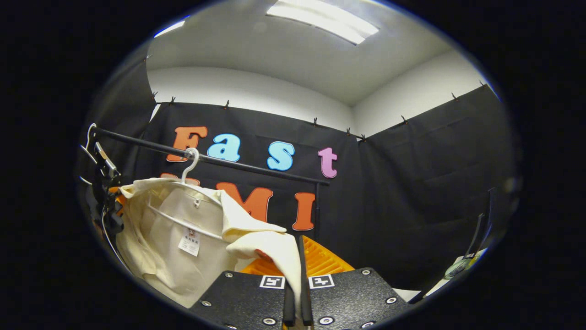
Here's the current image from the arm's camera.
excess range of the spot at pixel (243, 124) relative to the rail at (251, 168) (cm) = 69.3
the spot at pixel (230, 140) depth (cm) = 100.1
direct distance the rail at (251, 168)–the spot at pixel (187, 139) (cm) = 85.3
estimated 3D distance, the spot at pixel (243, 124) to the spot at pixel (410, 109) (cm) = 193.0
nearest pick (the spot at pixel (369, 234), the spot at pixel (406, 112)) = spot at pixel (369, 234)
line length the spot at pixel (369, 234) to the spot at pixel (230, 140) (cm) = 142.8
